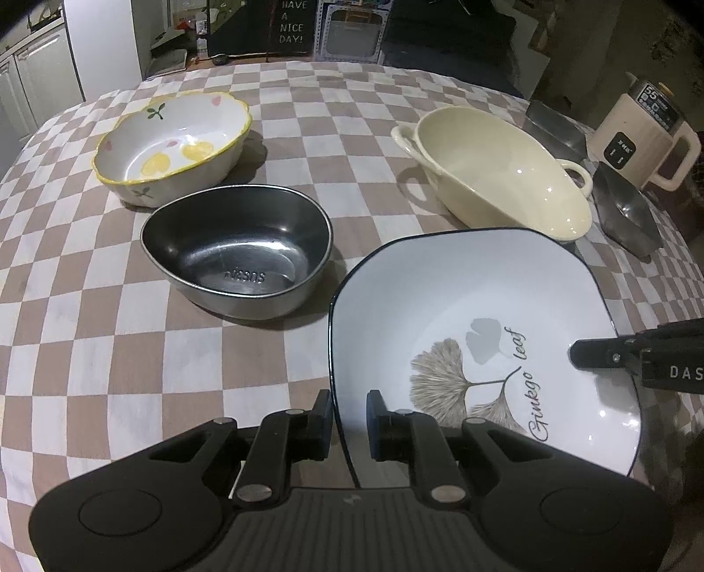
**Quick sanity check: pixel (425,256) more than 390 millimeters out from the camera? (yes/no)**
no

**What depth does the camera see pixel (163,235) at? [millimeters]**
179 millimeters

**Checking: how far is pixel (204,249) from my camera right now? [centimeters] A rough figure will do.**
21 centimeters

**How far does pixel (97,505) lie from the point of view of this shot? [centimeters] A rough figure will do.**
4 centimeters

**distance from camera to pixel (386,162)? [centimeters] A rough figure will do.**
29 centimeters

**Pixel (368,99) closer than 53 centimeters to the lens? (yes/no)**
yes

